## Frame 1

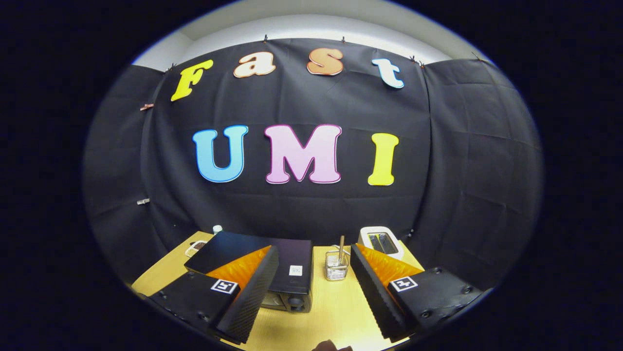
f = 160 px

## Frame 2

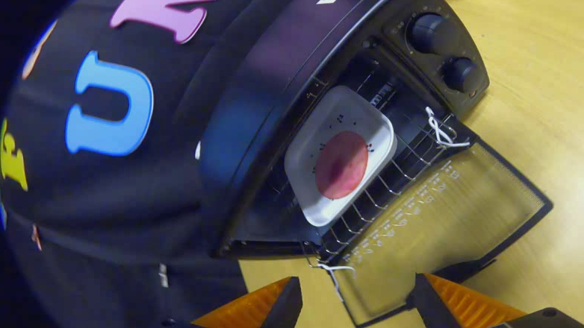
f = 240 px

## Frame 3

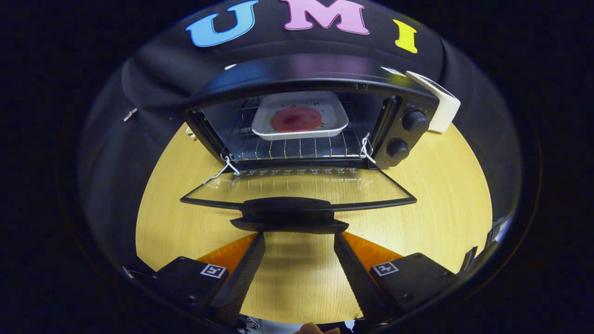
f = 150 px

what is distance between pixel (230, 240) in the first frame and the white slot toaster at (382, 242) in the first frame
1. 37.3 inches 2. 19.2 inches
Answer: 2
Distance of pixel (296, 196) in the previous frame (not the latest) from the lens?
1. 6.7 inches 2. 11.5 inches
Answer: 2
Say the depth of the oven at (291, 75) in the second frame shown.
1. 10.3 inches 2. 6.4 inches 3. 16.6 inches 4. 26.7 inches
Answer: 2
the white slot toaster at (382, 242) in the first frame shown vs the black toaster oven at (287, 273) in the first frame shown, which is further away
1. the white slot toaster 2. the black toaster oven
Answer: 1
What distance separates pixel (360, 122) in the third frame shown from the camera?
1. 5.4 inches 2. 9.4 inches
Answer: 2
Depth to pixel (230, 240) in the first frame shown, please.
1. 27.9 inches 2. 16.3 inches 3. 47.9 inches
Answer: 2
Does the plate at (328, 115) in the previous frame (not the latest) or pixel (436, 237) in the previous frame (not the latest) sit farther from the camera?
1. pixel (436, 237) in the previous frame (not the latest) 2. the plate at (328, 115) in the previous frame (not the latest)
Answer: 2
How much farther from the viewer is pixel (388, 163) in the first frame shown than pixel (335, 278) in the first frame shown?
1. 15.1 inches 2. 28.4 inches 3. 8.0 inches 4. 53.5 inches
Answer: 1
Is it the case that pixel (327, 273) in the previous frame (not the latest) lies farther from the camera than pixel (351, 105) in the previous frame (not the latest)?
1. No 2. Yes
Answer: 2
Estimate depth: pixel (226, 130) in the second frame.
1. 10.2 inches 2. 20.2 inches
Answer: 1
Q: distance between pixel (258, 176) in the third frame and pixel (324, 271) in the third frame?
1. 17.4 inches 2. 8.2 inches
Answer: 2
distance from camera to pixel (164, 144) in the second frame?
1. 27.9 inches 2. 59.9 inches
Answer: 1
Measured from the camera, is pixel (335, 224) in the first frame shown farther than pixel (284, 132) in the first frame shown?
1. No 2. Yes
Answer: 2
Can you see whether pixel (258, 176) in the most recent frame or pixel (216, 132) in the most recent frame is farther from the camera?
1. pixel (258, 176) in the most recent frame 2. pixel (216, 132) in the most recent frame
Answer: 1
